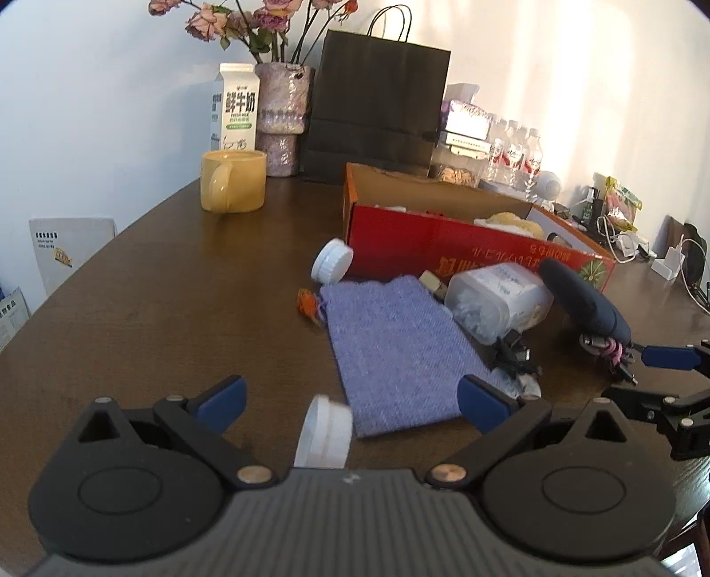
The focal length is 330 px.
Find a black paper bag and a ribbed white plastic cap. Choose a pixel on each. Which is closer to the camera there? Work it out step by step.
Black paper bag: pixel (378, 92), depth ≈ 56.3 cm
Ribbed white plastic cap: pixel (333, 261), depth ≈ 26.9 cm
Depths: 26.9 < 56.3
Closer: ribbed white plastic cap
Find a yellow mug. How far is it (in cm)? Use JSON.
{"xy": [233, 177], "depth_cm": 39.2}
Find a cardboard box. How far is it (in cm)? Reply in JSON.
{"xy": [390, 243], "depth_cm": 29.4}
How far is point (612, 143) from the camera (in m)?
0.706
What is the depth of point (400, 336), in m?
0.233
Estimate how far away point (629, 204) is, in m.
0.775
